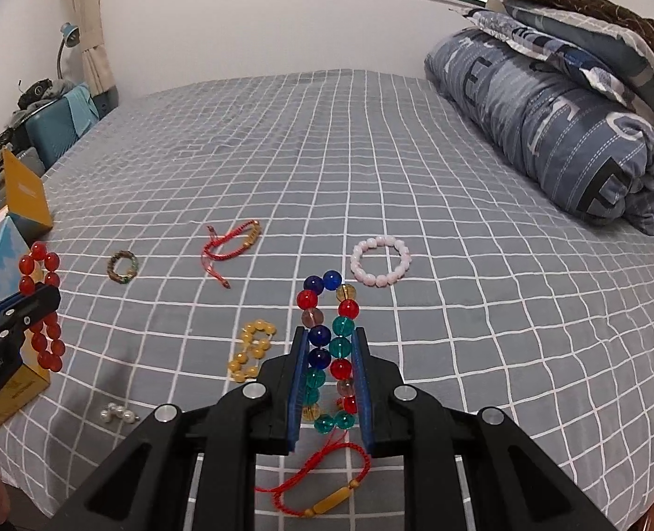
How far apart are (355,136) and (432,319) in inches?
19.79

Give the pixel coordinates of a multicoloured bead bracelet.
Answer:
(330,326)

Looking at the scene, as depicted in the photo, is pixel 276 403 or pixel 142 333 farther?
pixel 142 333

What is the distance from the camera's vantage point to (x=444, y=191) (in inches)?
17.13

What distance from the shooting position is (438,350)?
9.33 inches

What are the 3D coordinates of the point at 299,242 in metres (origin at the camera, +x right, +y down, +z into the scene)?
(-0.032, -0.027, 0.339)

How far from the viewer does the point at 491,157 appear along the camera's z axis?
575mm

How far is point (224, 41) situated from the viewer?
2.773 ft

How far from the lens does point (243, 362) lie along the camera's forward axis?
230mm

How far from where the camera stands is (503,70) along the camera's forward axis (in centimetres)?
47.7

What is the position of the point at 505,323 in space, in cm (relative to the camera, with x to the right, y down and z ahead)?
(18.0, 5.9, 24.8)

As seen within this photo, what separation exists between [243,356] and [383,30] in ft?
3.83

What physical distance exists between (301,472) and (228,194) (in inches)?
15.69

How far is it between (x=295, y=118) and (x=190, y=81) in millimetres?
689

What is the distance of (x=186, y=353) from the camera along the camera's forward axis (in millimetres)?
233

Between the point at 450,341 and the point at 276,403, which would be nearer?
the point at 276,403

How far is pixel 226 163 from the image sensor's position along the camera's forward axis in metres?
0.53

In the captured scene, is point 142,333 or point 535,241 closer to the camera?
point 142,333
